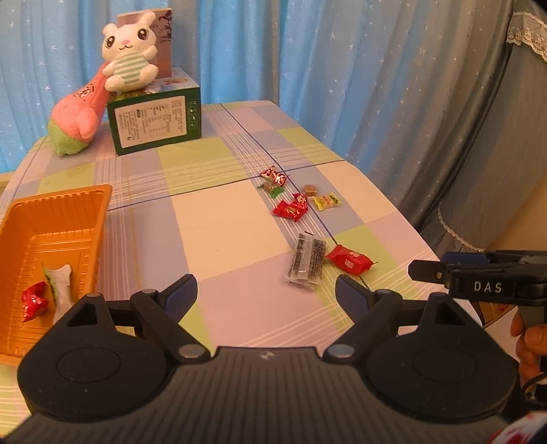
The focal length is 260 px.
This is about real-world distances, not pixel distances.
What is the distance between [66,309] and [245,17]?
0.873 metres

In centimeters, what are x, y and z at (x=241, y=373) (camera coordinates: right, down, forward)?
(-0.6, 3.8, 5.2)

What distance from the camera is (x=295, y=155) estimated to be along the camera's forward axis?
54.4cm

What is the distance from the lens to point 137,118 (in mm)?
452

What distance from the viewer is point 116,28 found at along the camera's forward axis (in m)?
0.371

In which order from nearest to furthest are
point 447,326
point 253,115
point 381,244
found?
point 447,326, point 381,244, point 253,115

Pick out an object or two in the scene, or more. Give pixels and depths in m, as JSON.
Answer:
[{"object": "red packet", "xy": [349, 260], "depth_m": 0.329}, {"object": "pink plush", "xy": [79, 115], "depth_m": 0.423}, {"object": "white rabbit toy", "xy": [130, 61], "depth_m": 0.392}, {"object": "yellow candy", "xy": [327, 201], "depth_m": 0.433}, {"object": "checked tablecloth", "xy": [222, 235], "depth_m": 0.369}, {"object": "green box", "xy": [156, 124], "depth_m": 0.483}]

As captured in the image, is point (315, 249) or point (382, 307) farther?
point (315, 249)

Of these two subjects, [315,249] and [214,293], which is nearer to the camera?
[214,293]

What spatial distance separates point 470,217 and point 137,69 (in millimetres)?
1352

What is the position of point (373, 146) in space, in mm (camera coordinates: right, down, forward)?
(495, -321, 1077)

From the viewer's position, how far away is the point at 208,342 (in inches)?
10.03

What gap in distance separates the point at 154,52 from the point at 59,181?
33.7cm

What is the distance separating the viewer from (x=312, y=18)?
64.9cm

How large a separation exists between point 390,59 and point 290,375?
3.479 feet

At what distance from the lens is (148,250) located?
1.087 ft

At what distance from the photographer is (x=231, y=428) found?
0.118 ft

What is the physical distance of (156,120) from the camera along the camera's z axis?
1.565ft
